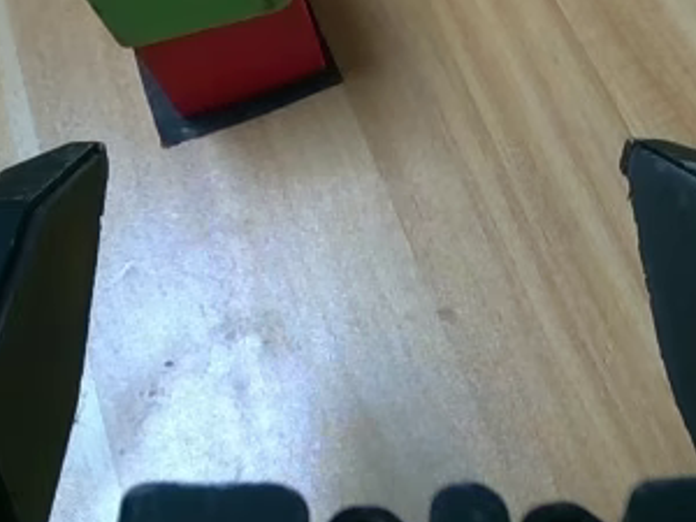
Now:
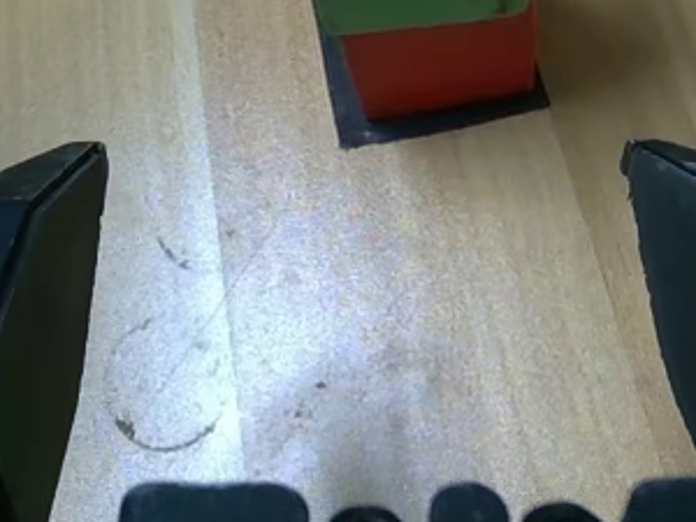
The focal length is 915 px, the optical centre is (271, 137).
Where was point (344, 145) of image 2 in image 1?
[166, 143]
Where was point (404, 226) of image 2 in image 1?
[227, 208]
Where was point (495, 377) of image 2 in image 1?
[320, 329]
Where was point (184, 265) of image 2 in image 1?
hidden
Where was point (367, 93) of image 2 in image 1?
[175, 94]
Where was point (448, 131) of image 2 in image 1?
[257, 116]
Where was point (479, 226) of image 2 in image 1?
[292, 198]
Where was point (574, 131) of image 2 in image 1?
[367, 100]
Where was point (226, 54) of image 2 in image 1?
[49, 76]
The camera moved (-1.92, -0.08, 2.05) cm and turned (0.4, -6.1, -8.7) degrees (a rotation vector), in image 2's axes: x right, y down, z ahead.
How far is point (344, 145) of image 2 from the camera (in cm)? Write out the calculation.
Same point in image 1: (166, 143)
Lens distortion: small
With the camera's turn undone = (166, 143) rotated by (-0.4, 6.1, 8.7) degrees = (263, 141)
Parallax in x = 263 - 344 = -81 px
Pixels from centre = 263 - 271 = -8 px
Depth = (focal length * move right - pixels from centre * move ahead) / parallax = (915 * (-1.92) - (-8) * 2.05) / (-81) = (-1756.8 - (-16.4)) / (-81) = -1740.4 / (-81) = 21.5 cm
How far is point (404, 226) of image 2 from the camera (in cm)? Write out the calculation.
Same point in image 1: (227, 208)
Lens distortion: small
With the camera's turn undone = (227, 208) rotated by (-0.4, 6.1, 8.7) degrees = (313, 214)
Parallax in x = 313 - 404 = -91 px
Pixels from centre = 313 - 271 = 42 px
Depth = (focal length * move right - pixels from centre * move ahead) / parallax = (915 * (-1.92) - 42 * 2.05) / (-91) = (-1756.8 - 86.1) / (-91) = -1842.9 / (-91) = 20.3 cm
